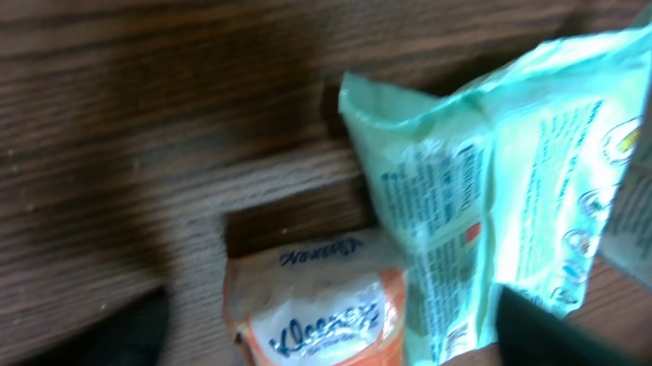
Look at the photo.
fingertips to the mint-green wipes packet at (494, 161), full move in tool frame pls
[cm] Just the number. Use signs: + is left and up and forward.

-4, +4, +0

